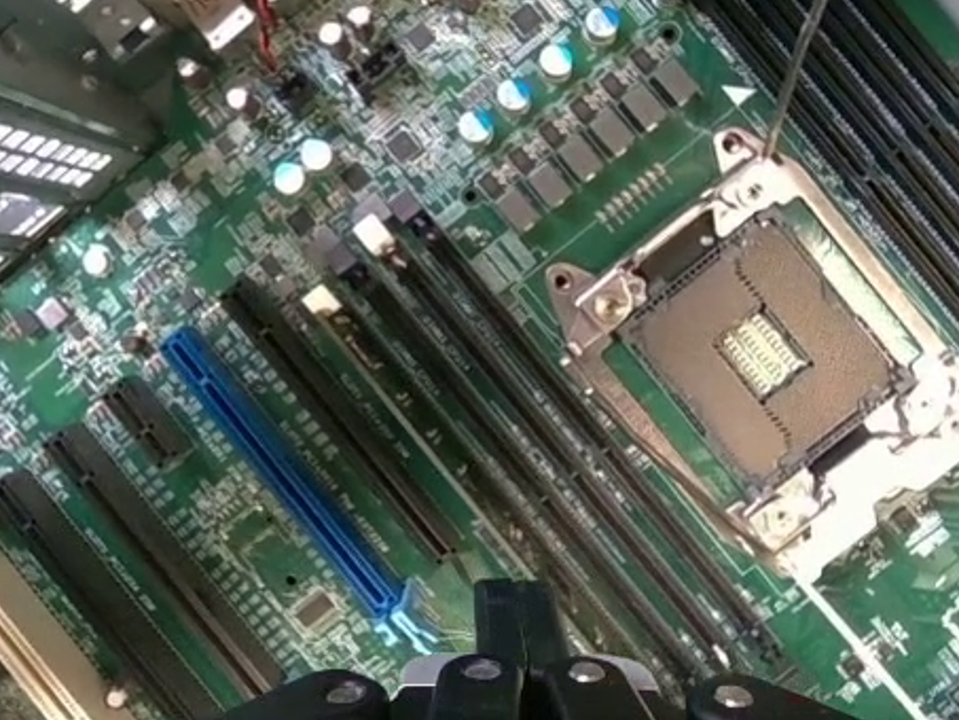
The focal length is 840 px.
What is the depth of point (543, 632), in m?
0.12
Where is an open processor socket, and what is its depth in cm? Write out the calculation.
Location: (756, 346)
Endpoints: (651, 450), (886, 262)
Size in pixels = sqrt((886 - 651)**2 + (450 - 262)**2) = 301 px
Real size ~ 7.8 cm
Distance from the camera = focal length * real size / size in pixels = 840 * 7.8 / 301 = 21.8 cm
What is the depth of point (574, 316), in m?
0.22
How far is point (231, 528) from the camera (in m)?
0.23
